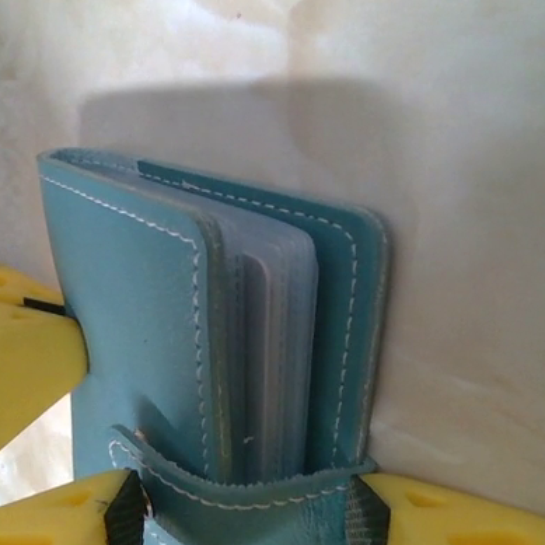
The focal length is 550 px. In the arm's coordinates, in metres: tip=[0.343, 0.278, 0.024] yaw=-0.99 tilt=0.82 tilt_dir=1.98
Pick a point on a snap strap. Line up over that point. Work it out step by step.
Snap strap: pixel (255, 541)
Spot straight below the gripper: (249, 497)
Error right in the image ≈ 0.007 m
Error up in the image ≈ -0.001 m
Image right, in the arm's axes = (cos(yaw), sin(yaw)) = (cos(-0.99), sin(-0.99)) = (0.549, -0.836)
Image up, in the arm's axes = (-sin(yaw), cos(yaw)) = (0.836, 0.549)
Move = error right * image right + error up * image up = 0.007 * (0.549, -0.836) + (-0.001) * (0.836, 0.549) = (0.003, -0.006) m
New position = tip + move = (0.343, 0.278) + (0.003, -0.006) = (0.346, 0.272) m
Length of the move = sqrt(0.003^2 + (-0.006)^2) = 0.007 m
Already lined up (within 0.02 m)? 0.007 < 0.02, so yes
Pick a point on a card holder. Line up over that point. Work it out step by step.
Card holder: pixel (143, 275)
Spot straight below the gripper: (249, 497)
Error right in the image ≈ -0.017 m
Error up in the image ≈ 0.038 m
Image right, in the arm's axes = (cos(yaw), sin(yaw)) = (cos(-0.99), sin(-0.99)) = (0.549, -0.836)
Image up, in the arm's axes = (-sin(yaw), cos(yaw)) = (0.836, 0.549)
Move = error right * image right + error up * image up = -0.017 * (0.549, -0.836) + 0.038 * (0.836, 0.549) = (0.022, 0.035) m
New position = tip + move = (0.343, 0.278) + (0.022, 0.035) = (0.365, 0.313) m
Length of the move = sqrt(0.022^2 + 0.035^2) = 0.041 m
Already lined up (within 0.02 m)? 0.041 >= 0.02, so no
